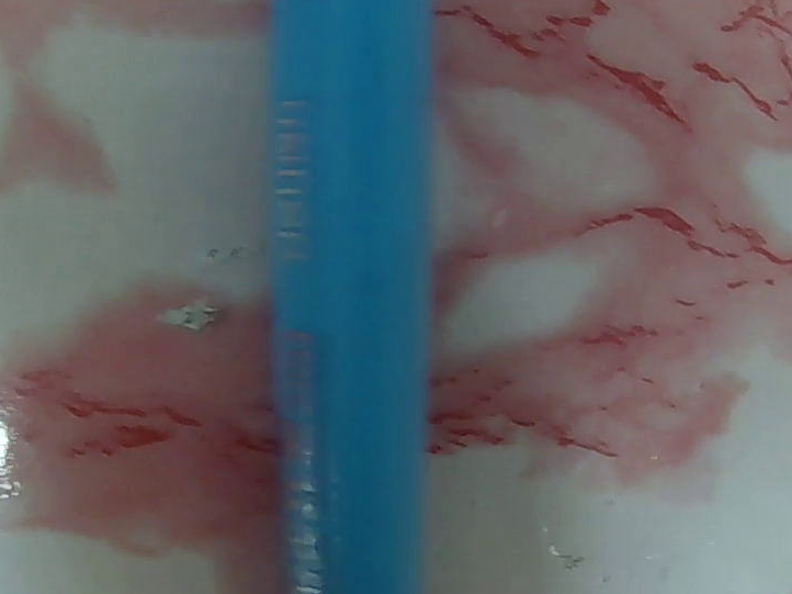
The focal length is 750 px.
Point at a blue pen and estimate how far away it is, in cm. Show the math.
Location: (352, 342)
Edge pixels: (278, 410), (426, 410)
Size in pixels = 426 - 278 = 148 px
Real size ≈ 1.4 cm
Depth = focal length × real size / size in pixels = 750 × 1.4 / 148 = 7.1 cm
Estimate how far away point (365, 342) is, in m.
0.067
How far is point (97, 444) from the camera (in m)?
0.076
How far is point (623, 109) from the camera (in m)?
0.081
